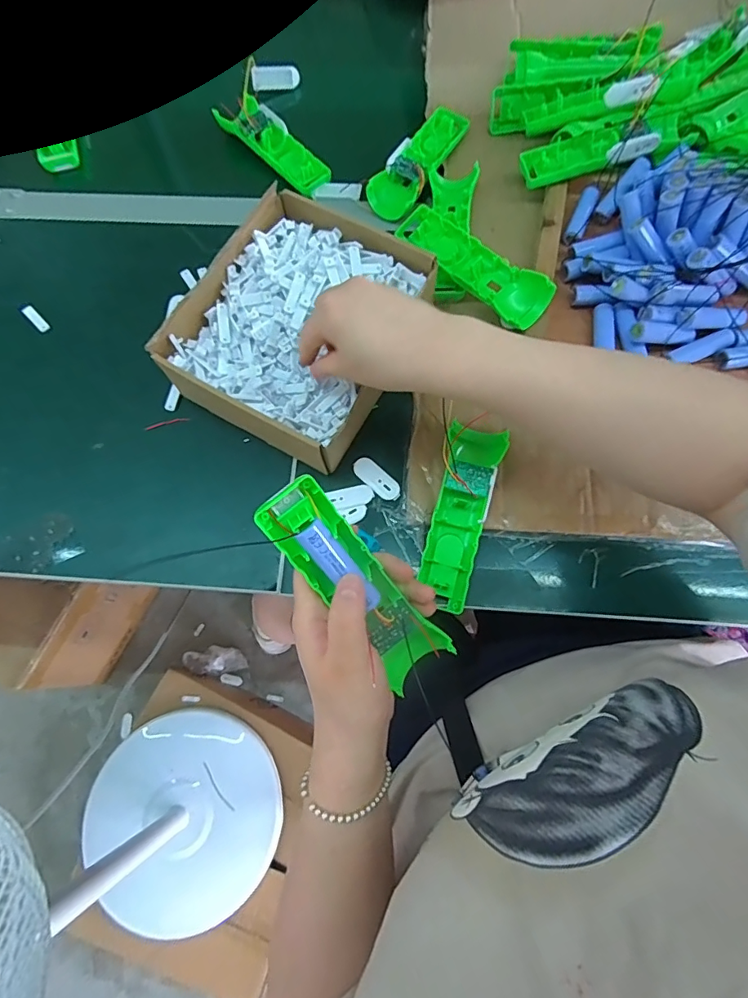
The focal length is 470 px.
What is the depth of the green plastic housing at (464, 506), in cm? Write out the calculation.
Endpoints: (483, 430), (440, 606)
Physical size ≈ 15.6 cm
Size in the image = √((483 − 440)² + (606 − 430)²) = 181 px
Distance = focal length × physical size / size in the image = 470 × 15.6 / 181 = 40.5 cm
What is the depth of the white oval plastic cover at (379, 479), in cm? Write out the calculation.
Endpoints: (356, 461), (398, 498)
Physical size ≈ 5.2 cm
Size in the image = √((398 − 356)² + (498 − 461)²) = 56 px
Distance = focal length × physical size / size in the image = 470 × 5.2 / 56 = 43.6 cm
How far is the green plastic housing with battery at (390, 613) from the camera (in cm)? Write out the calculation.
Endpoints: (279, 490), (418, 661)
Physical size ≈ 14.1 cm
Size in the image = √((418 − 279)² + (661 − 490)²) = 220 px
Distance = focal length × physical size / size in the image = 470 × 14.1 / 220 = 30.1 cm
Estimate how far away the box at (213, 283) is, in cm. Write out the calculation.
Endpoints: (349, 217), (235, 427)
Physical size ≈ 22.3 cm
Size in the image = √((349 − 235)² + (427 − 217)²) = 239 px
Distance = focal length × physical size / size in the image = 470 × 22.3 / 239 = 43.9 cm
